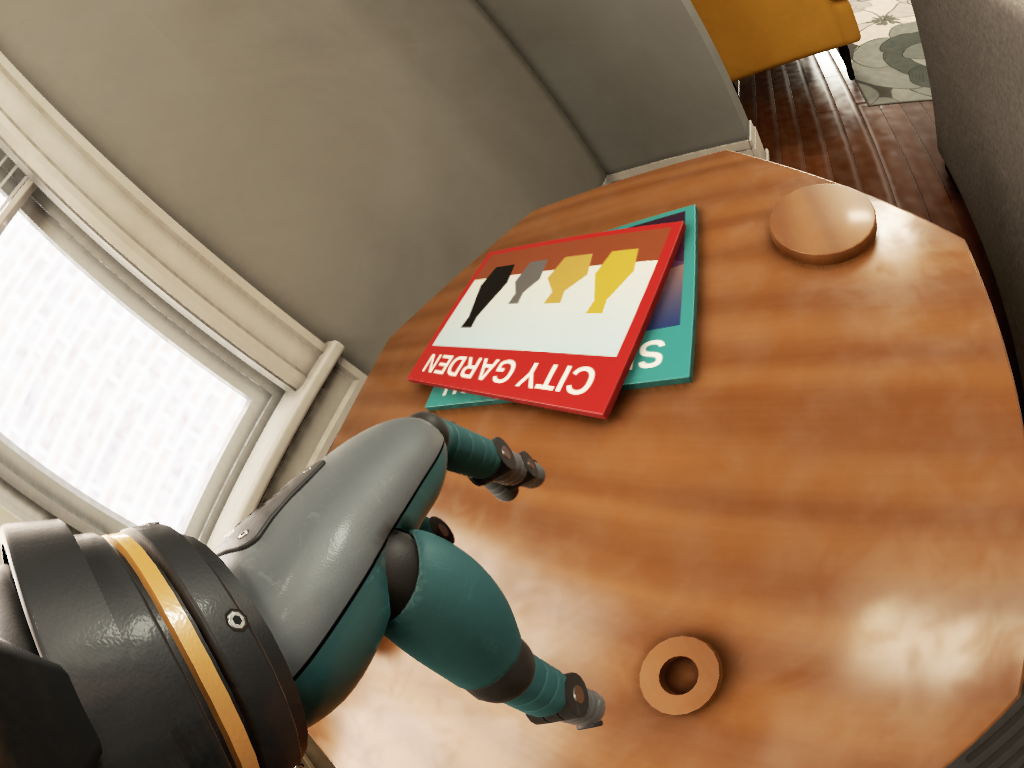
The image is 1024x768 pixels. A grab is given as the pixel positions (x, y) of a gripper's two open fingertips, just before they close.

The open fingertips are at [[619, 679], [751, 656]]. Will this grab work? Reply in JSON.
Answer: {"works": true}

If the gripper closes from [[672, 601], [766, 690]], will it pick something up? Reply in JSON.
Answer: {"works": false, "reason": "slips"}

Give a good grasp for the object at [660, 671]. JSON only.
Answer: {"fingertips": [[680, 731], [684, 617]]}

